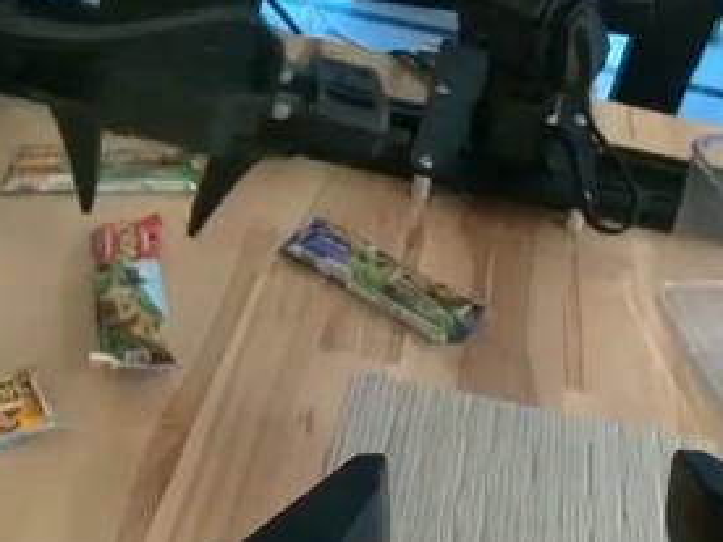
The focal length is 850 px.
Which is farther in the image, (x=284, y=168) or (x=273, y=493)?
(x=284, y=168)

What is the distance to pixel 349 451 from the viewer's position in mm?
395

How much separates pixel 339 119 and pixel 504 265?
197mm

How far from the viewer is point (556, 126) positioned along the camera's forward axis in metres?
0.569

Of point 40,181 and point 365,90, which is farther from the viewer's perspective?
point 40,181

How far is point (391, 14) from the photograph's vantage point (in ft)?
2.620

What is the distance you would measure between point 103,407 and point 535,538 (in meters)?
0.206

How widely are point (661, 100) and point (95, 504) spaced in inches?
27.84

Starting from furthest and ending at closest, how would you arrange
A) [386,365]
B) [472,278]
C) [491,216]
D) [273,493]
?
[491,216], [472,278], [386,365], [273,493]

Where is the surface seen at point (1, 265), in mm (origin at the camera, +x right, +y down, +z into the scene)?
(-188, -2, 471)

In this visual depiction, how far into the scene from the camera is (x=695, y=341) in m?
0.485

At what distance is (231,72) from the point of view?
309 mm

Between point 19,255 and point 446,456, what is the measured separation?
0.837 feet

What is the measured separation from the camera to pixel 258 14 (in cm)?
32.4

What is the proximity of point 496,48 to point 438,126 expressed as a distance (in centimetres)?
6.4

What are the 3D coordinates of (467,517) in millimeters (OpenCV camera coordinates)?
(48, 110, 372)

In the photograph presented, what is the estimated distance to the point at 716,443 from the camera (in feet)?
1.385

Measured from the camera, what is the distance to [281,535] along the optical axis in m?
0.081

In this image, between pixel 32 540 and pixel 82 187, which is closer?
pixel 32 540

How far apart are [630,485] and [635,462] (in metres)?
0.017

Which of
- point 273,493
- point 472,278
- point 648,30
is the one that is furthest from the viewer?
point 648,30

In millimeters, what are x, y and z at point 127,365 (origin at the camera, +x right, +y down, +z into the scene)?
(-110, 45, 415)

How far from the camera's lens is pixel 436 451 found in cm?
39.9
